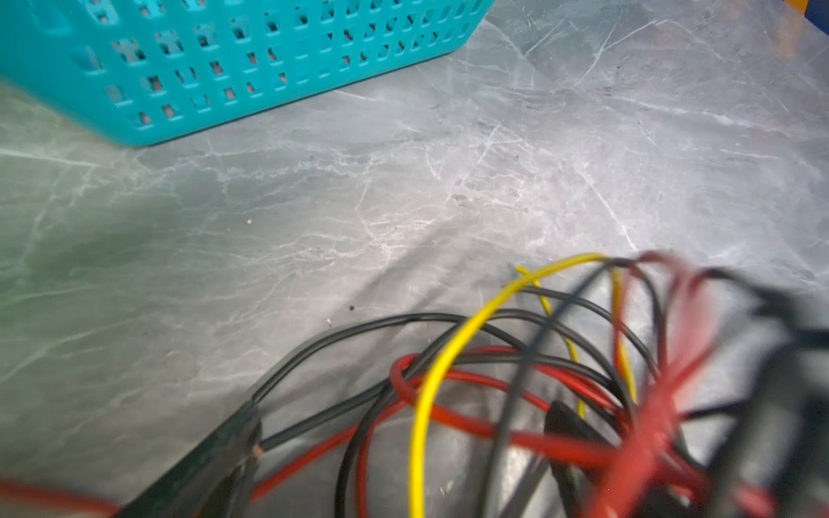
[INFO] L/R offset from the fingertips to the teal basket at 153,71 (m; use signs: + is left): 0.081
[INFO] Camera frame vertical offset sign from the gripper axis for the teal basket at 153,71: up
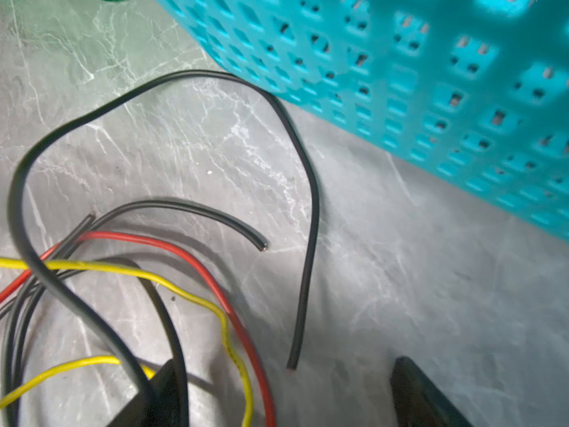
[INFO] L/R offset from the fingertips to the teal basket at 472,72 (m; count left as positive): -0.031
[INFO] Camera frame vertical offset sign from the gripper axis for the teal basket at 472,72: up
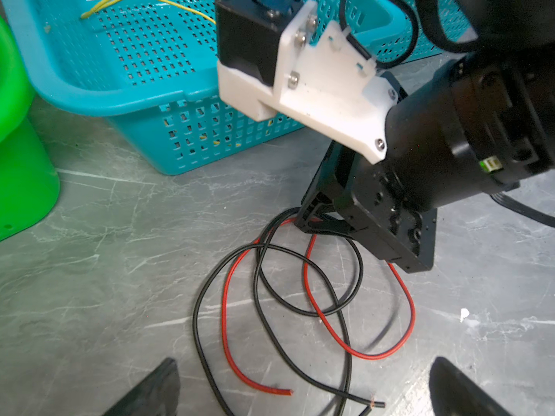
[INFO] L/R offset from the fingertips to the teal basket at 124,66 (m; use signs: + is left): 0.202
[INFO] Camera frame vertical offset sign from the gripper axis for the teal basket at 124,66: up
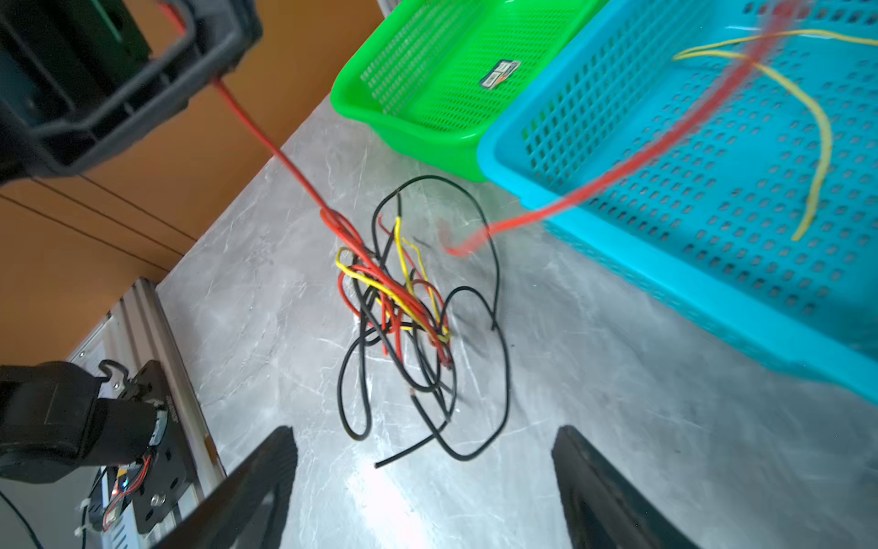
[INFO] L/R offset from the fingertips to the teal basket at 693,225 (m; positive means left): -0.213
